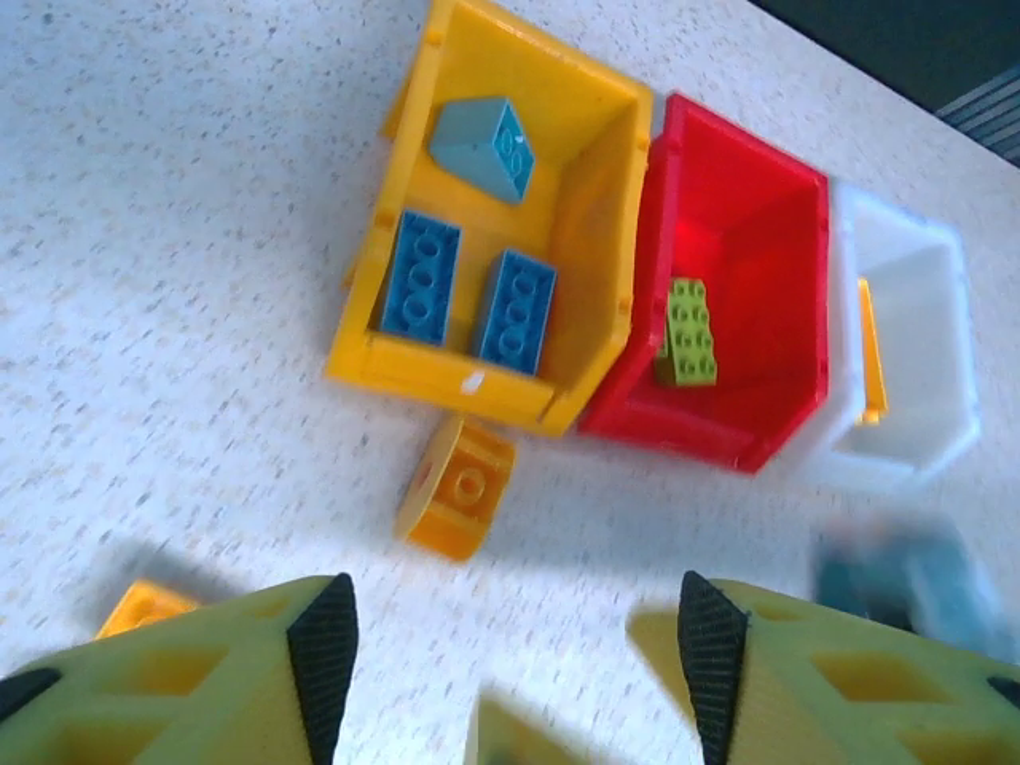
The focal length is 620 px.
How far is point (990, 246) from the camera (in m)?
0.590
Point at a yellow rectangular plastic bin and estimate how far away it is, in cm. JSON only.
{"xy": [447, 375], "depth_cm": 28.0}
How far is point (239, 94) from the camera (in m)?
0.303
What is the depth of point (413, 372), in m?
0.275
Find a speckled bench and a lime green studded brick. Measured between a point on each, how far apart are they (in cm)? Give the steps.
Speckled bench: pixel (192, 239), depth ≈ 28.1 cm
Lime green studded brick: pixel (687, 332), depth ≈ 36.6 cm
Gap in the image plane ≈ 25.2 cm
Depth gap = 36.6 - 28.1 = 8.5 cm
Total distance = √(gap in the image plane² + depth gap²) = √(25.2² + 8.5²) = 26.6 cm
